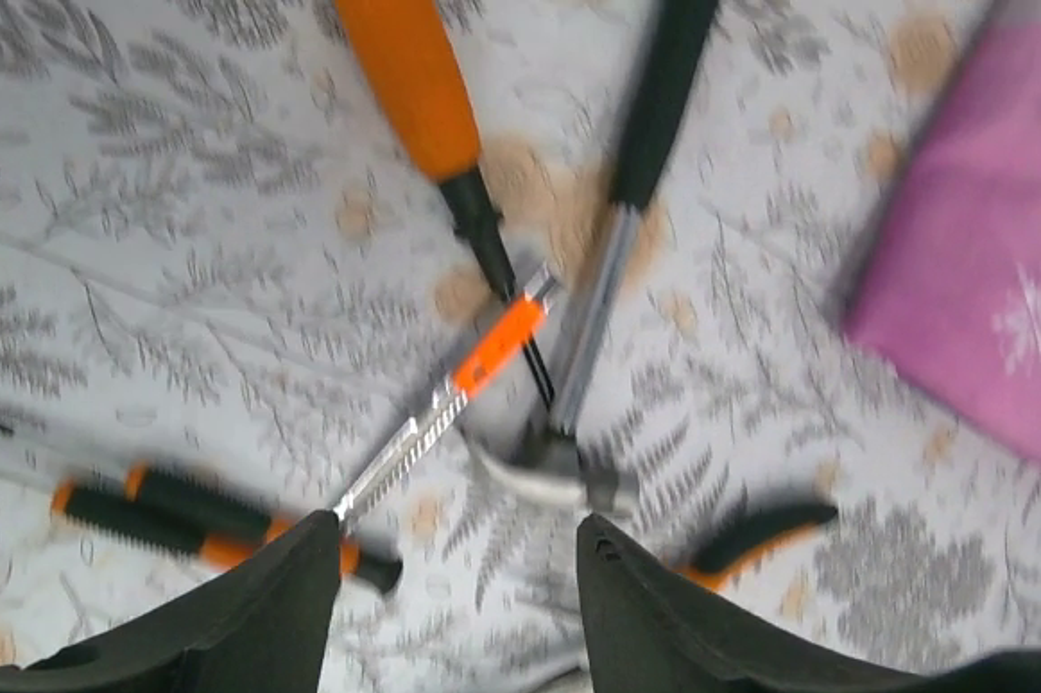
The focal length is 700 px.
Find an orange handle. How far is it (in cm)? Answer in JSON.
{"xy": [525, 314], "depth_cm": 22.7}
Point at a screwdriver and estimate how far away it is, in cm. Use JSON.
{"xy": [398, 36], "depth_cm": 18.7}
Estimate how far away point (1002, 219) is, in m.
0.26
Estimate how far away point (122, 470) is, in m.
0.22
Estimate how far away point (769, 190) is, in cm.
25.7
